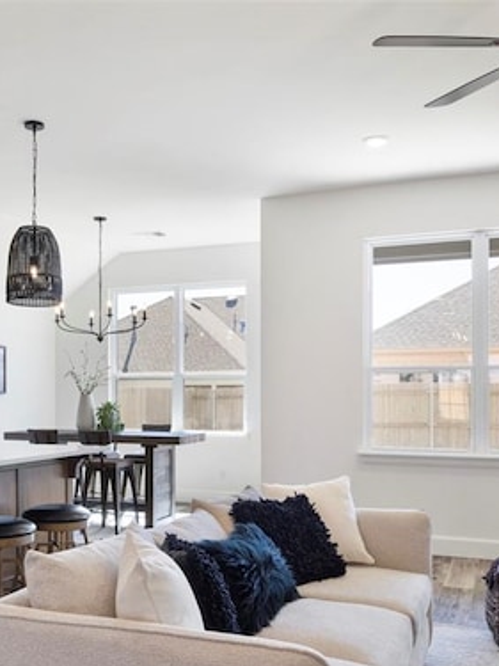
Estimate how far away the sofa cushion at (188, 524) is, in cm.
282.4
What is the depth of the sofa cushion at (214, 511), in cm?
312.9
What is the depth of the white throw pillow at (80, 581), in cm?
203.7
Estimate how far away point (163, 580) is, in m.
1.963
